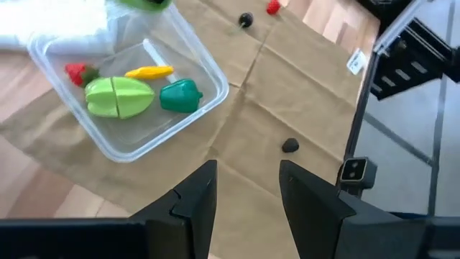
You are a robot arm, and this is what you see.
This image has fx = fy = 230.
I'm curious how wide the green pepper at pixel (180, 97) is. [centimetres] roughly 6 centimetres
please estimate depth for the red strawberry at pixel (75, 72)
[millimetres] roughly 278 millimetres
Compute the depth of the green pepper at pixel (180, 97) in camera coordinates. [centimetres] roughly 31 centimetres
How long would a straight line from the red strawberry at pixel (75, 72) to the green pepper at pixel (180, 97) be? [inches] roughly 5 inches
